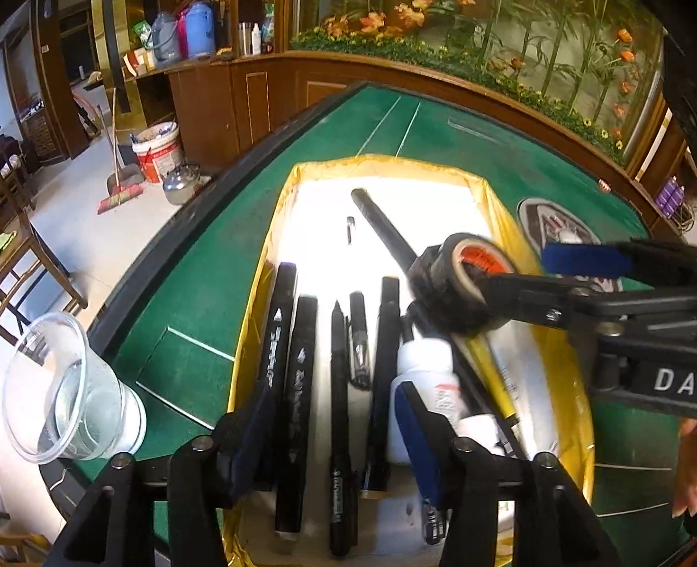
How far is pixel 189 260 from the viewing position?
0.21 metres

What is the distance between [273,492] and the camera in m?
0.11

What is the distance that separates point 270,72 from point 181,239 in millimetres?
1355

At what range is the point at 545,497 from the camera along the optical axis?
0.151ft

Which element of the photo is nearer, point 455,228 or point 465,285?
point 465,285

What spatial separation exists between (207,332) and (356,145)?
0.30 metres

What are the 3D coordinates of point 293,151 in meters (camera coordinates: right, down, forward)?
(-0.065, -0.163, 0.326)

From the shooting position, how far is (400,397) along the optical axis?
10.9cm

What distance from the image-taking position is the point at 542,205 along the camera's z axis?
337 mm

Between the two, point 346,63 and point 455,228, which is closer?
point 455,228

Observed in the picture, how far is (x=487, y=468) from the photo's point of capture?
0.06 metres

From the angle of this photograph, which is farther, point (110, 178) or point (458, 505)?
point (110, 178)

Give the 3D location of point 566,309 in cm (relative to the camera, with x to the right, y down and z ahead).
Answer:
(7.1, 0.6, 7.5)

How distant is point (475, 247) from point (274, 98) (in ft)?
4.83

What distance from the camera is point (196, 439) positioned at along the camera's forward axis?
0.07 meters

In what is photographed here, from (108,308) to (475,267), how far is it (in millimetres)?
259

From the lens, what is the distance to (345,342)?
0.567 ft
